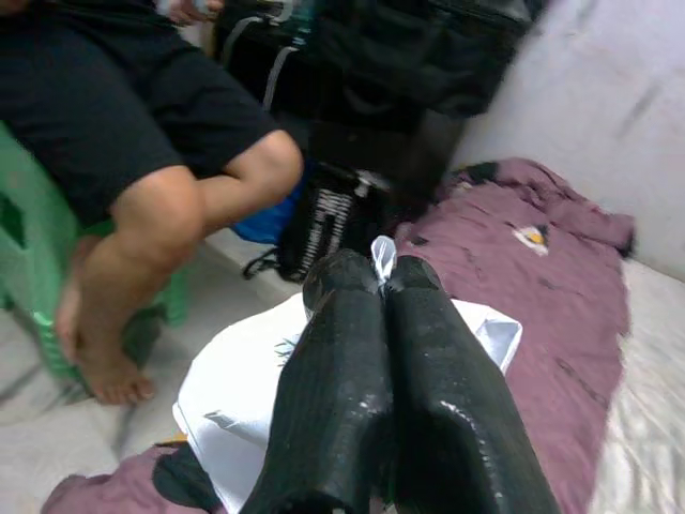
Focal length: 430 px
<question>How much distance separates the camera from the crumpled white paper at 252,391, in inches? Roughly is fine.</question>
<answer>~4 inches</answer>
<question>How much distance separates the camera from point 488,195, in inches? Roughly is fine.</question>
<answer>~43 inches</answer>
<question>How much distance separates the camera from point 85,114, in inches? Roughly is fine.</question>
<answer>~24 inches</answer>
